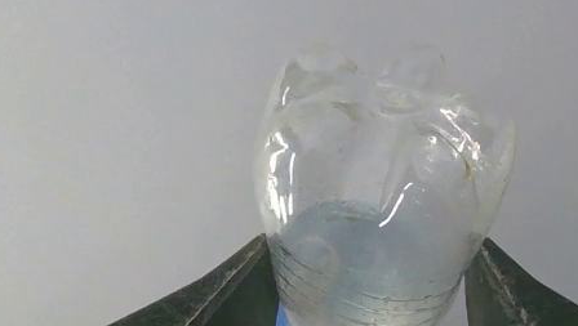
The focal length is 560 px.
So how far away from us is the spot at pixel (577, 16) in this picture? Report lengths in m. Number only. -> 0.401
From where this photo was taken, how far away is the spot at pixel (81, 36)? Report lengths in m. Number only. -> 0.484
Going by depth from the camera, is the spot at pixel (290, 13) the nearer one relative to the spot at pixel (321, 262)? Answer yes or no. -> No
